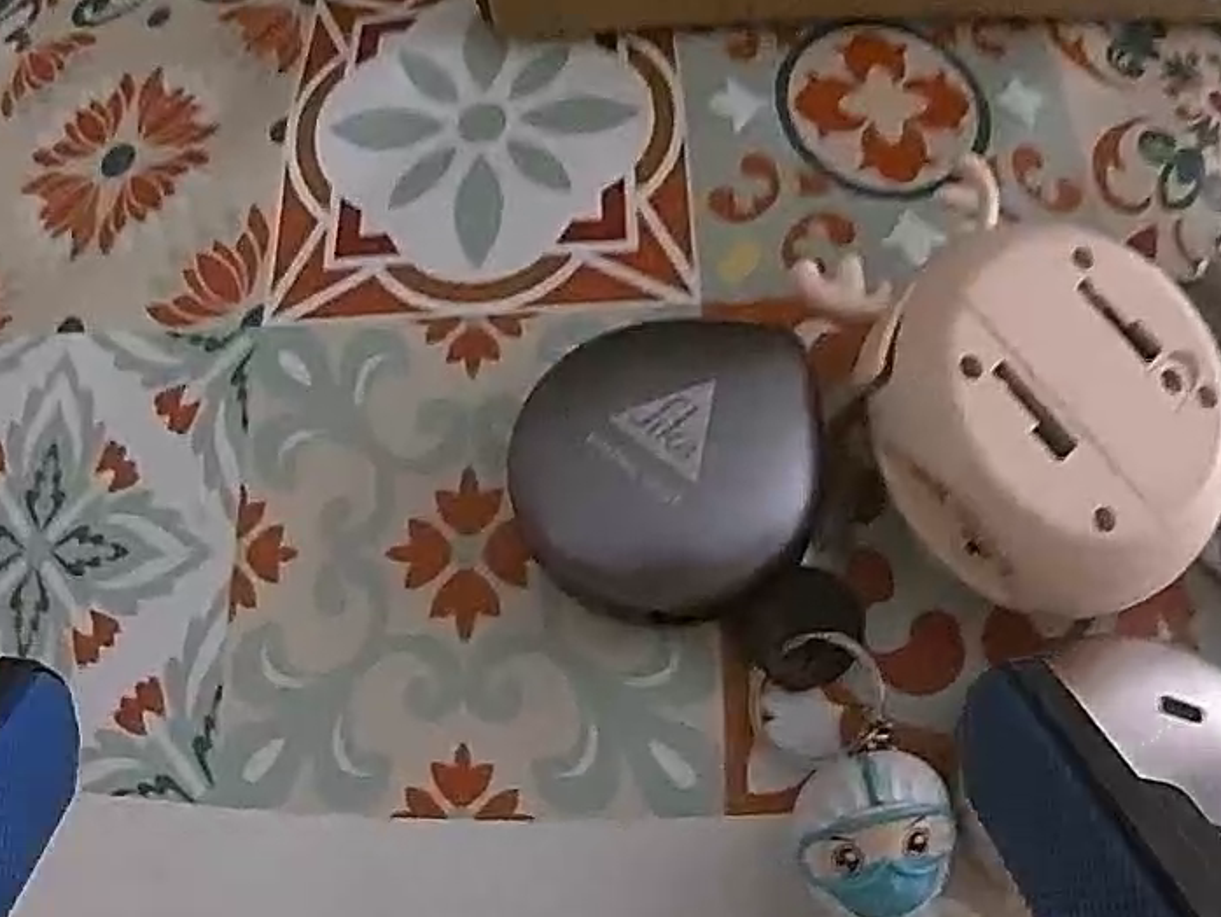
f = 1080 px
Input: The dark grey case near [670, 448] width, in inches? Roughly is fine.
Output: 2 inches
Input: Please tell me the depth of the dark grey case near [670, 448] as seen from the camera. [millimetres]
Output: 176 millimetres
